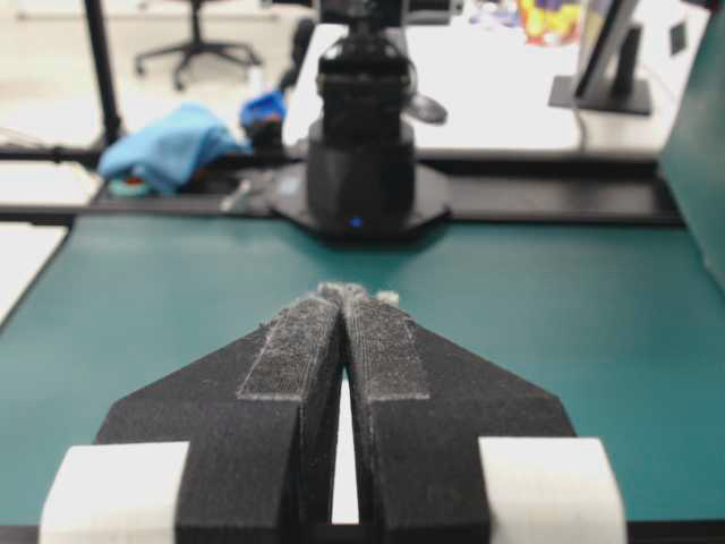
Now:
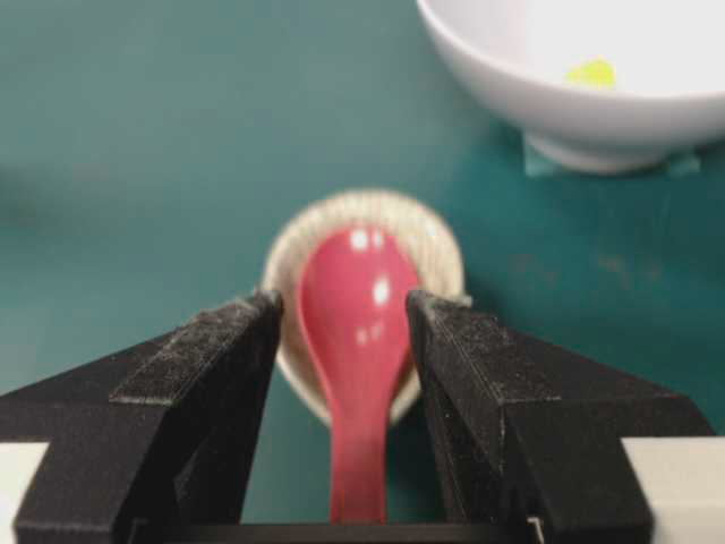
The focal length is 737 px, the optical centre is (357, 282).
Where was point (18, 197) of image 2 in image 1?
out of view
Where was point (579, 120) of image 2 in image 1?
out of view
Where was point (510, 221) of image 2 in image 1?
out of view
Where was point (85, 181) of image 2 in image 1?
out of view
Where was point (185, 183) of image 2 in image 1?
out of view
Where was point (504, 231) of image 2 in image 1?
out of view
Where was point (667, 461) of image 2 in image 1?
on the gripper
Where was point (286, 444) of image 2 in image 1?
out of view
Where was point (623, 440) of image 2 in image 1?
on the gripper
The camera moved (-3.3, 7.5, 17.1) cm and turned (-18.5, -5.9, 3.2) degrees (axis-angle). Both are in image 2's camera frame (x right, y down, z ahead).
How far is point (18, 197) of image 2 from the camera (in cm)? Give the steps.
In image 1: out of view, so can't triangulate
Depth ≈ 30.8 cm
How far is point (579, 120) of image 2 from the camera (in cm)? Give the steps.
In image 1: out of view, so can't triangulate
Depth ≈ 22.7 cm
